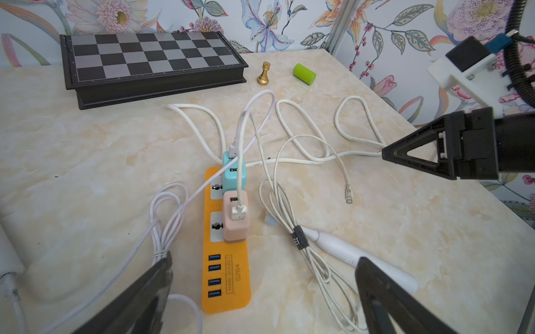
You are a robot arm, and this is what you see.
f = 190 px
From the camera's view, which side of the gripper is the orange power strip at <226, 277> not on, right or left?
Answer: Right.
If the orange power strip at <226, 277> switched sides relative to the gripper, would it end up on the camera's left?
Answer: No.
